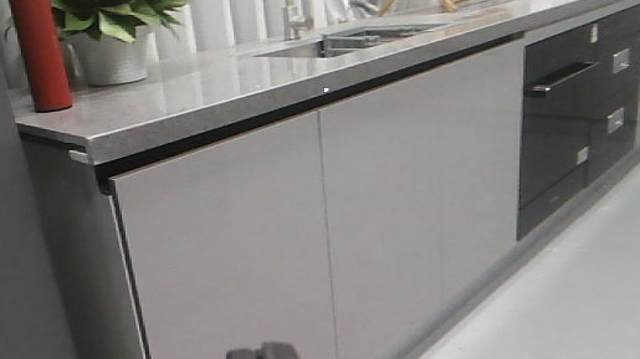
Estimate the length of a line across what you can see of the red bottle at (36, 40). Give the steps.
True span ≈ 6.6 cm
Opposite edges: (20, 45), (57, 36)
Apparent span = √((57 − 20)² + (45 − 36)²) = 38 px
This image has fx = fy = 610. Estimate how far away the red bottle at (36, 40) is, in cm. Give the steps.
Depth = focal length × true span ÷ apparent span = 610 × 6.6 ÷ 38 = 105.9 cm
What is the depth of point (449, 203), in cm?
174.3
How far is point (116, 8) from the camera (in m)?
1.182
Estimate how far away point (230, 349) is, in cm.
115.2
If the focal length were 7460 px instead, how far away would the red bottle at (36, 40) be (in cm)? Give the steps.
Depth = focal length × true span ÷ apparent span = 7460 × 6.6 ÷ 38 = 1295.7 cm
